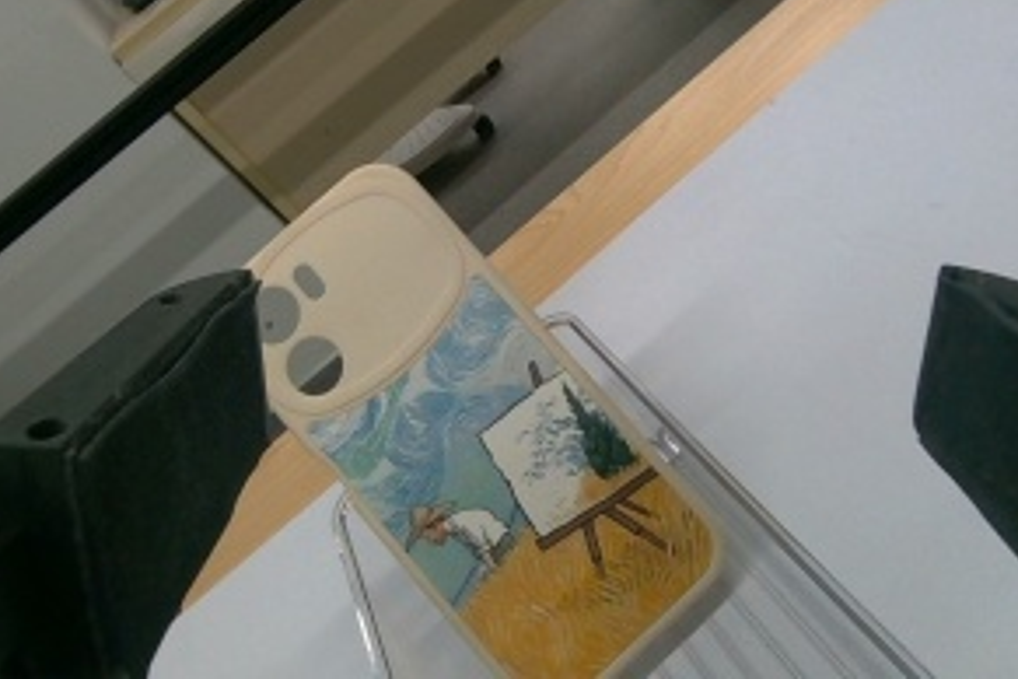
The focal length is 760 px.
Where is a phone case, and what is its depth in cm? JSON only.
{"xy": [547, 530], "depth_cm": 22.8}
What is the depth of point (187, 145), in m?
1.26
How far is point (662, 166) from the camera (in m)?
0.43
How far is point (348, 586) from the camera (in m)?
0.32
